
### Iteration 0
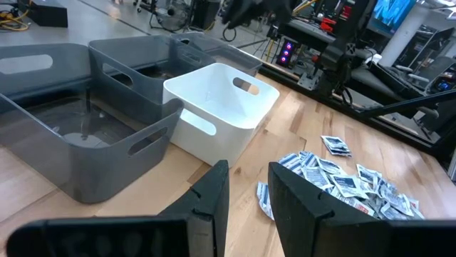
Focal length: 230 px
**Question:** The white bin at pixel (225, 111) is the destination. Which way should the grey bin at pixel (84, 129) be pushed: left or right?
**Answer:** right

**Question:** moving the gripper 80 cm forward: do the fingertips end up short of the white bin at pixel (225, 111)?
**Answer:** no


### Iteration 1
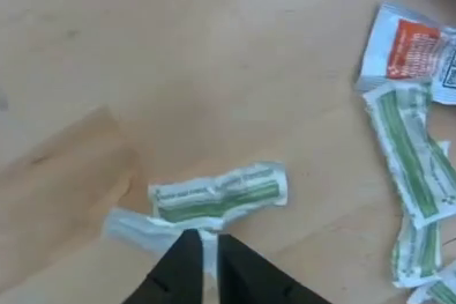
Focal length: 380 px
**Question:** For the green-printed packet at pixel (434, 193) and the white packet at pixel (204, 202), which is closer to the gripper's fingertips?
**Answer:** white packet

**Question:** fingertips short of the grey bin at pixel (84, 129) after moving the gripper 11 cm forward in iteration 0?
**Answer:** yes

